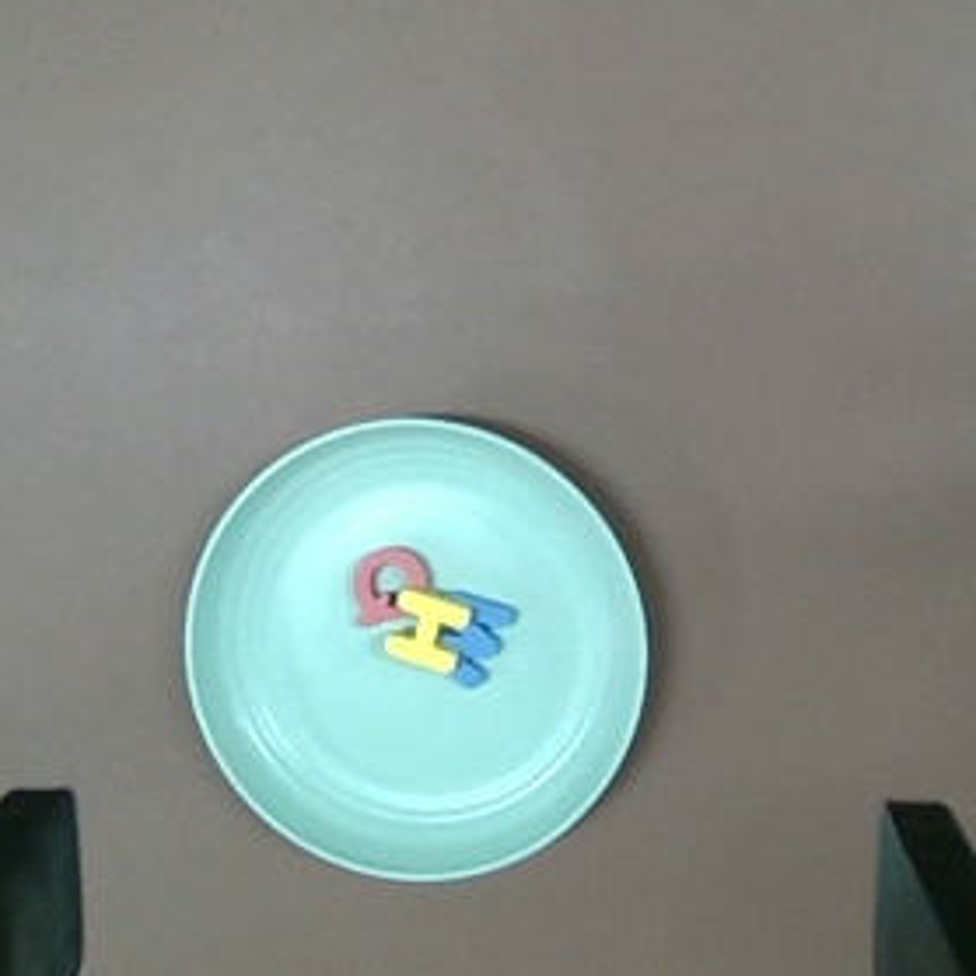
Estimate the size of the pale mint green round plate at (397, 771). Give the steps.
Physical size ≈ 19.8 cm
Opposite edges: (414, 421), (414, 879)
Size in pixels = 879 - 421 = 458 px
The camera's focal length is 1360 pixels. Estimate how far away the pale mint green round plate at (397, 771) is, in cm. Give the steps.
Distance = focal length · physical size / size in pixels = 1360 · 19.8 / 458 = 58.8 cm
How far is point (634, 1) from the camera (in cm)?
58.5
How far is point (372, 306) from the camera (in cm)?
59.8
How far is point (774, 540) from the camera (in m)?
0.588
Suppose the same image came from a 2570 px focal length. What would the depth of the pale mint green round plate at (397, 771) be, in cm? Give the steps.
Distance = focal length · physical size / size in pixels = 2570 · 19.8 / 458 = 111.1 cm
